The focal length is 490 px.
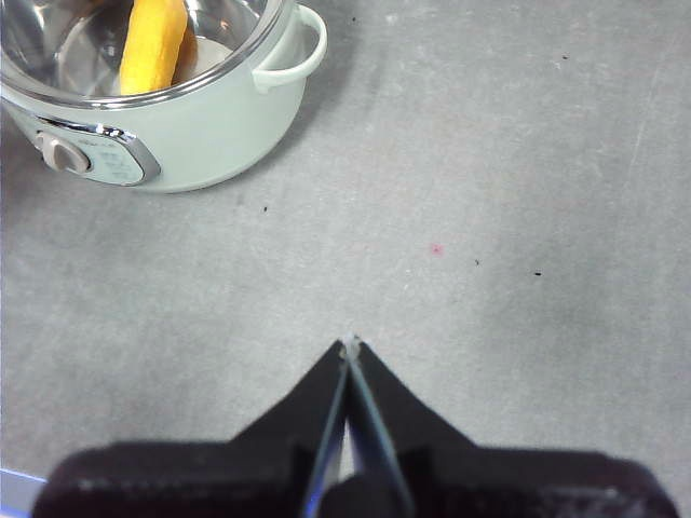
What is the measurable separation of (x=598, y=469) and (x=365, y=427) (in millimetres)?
50

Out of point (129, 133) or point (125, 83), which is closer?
point (129, 133)

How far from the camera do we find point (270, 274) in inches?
16.78

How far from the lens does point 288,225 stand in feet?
1.453

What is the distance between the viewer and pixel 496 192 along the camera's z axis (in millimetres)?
457

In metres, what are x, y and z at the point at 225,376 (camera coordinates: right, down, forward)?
(-0.104, 0.096, 0.395)

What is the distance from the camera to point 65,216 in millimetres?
441

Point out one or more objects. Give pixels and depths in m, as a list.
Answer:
- corn (151,42): 0.400 m

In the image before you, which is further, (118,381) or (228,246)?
(228,246)

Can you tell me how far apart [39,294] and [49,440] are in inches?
4.80

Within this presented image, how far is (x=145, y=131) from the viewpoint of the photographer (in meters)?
0.346

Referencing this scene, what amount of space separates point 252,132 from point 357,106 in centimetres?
13.4

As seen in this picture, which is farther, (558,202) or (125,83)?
(558,202)

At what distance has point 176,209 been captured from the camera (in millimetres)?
446

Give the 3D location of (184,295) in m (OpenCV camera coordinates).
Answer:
(-0.146, 0.032, 0.418)

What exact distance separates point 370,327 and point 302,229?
10.9cm

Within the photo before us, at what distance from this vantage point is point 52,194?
1.471 ft

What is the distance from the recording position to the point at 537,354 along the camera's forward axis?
404 millimetres
